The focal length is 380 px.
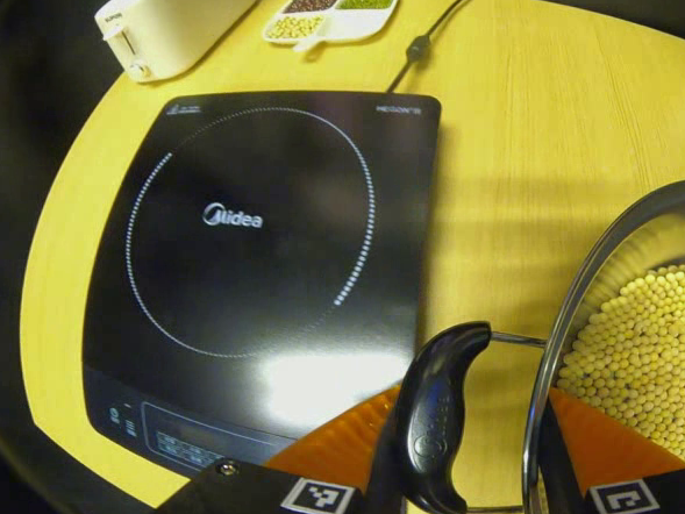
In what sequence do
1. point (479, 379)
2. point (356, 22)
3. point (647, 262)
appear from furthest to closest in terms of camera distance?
1. point (356, 22)
2. point (479, 379)
3. point (647, 262)

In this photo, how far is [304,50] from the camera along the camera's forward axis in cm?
37.3

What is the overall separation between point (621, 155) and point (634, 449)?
1.062ft

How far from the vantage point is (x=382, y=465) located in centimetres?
9.7

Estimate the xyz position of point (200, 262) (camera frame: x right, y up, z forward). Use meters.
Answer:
(-0.101, -0.005, 0.248)

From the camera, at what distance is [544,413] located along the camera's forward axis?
0.360 feet

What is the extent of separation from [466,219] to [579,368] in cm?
15.9

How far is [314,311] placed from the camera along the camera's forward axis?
222 millimetres

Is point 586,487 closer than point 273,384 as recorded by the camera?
Yes

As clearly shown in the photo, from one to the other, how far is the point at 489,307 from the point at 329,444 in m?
0.18

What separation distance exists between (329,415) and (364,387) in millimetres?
30

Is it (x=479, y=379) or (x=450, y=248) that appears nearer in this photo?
(x=479, y=379)

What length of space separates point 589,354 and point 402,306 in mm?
111

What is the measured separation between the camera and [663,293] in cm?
16.1

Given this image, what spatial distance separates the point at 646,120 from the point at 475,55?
21.3cm

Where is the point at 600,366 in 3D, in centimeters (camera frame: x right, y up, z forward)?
(13.3, -7.2, 15.7)

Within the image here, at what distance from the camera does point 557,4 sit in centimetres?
33.8

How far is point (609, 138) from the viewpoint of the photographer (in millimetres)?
276

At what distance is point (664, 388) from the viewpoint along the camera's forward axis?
5.63 inches

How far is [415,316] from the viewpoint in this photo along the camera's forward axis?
21.0 cm

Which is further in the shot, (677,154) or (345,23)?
(345,23)

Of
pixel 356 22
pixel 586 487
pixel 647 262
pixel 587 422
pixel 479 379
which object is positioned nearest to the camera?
pixel 586 487

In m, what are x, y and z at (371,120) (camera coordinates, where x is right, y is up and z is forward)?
(0.016, 0.113, 0.258)
